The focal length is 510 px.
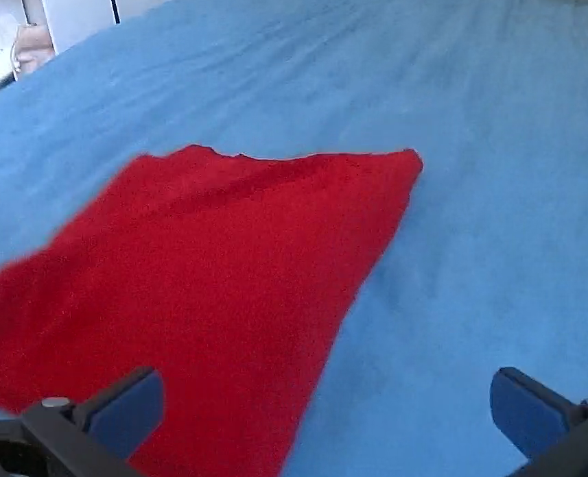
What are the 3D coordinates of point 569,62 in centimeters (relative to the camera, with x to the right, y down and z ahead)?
(33.3, -22.1, 53.3)

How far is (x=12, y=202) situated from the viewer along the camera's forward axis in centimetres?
41.3

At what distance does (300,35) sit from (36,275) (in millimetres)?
530

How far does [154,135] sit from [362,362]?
0.329 meters

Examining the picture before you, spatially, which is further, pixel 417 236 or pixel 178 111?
pixel 178 111

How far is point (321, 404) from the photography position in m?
0.229

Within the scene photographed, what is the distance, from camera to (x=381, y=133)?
42.6cm

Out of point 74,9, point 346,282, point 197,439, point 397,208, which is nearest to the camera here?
point 197,439

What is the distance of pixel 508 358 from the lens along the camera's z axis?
0.770ft

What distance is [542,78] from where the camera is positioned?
500mm

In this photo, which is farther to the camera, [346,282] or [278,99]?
[278,99]

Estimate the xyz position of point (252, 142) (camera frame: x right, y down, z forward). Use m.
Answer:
(-0.037, -0.084, 0.439)

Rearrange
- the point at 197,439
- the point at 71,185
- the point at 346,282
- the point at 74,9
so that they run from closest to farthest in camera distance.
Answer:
the point at 197,439
the point at 346,282
the point at 71,185
the point at 74,9

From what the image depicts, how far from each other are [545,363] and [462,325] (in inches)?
1.95

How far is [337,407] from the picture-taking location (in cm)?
22.6

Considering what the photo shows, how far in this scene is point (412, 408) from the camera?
221 mm

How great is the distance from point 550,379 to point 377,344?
0.091 m

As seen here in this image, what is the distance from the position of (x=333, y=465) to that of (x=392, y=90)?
15.54 inches

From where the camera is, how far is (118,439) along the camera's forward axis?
9.9cm

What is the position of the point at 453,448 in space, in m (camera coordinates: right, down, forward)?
(0.069, 0.091, 0.201)

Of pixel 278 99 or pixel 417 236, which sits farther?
pixel 278 99

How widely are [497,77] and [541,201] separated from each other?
24.0 centimetres

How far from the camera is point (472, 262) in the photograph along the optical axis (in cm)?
29.3
